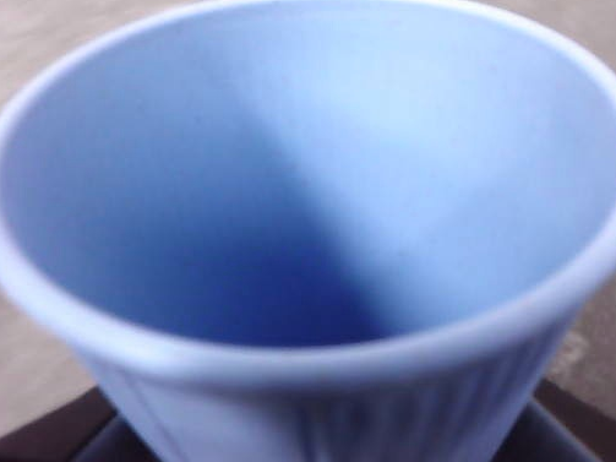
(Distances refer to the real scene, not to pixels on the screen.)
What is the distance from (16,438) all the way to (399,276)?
8.1cm

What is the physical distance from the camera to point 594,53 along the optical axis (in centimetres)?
28.3

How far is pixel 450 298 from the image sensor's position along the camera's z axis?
117 millimetres

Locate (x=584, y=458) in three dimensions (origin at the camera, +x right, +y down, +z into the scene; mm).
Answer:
(48, 40, 93)

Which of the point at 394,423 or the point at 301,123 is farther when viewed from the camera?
the point at 301,123

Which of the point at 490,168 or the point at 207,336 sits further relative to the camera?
the point at 207,336

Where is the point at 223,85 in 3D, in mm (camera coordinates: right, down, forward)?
(-16, -28, 108)

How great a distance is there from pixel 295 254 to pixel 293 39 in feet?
0.162

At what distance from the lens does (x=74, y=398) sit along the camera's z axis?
0.098 meters

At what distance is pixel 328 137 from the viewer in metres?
0.116

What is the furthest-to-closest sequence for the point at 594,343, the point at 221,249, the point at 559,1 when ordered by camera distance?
the point at 559,1, the point at 594,343, the point at 221,249

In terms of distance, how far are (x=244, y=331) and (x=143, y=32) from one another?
73 millimetres

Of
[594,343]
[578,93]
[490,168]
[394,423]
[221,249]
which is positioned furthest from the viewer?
[594,343]

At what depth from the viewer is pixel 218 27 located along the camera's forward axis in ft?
0.336

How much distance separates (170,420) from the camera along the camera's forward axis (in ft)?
0.203

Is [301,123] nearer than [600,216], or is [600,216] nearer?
[600,216]

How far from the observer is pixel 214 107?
0.358 ft

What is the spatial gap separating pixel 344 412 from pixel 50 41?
0.436 m

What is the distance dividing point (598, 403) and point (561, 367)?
0.087 metres

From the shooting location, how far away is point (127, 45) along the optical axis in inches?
3.78

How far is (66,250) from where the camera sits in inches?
3.37

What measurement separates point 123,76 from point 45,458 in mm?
64

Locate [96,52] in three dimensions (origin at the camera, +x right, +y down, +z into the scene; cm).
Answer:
(-3.4, -2.9, 9.3)
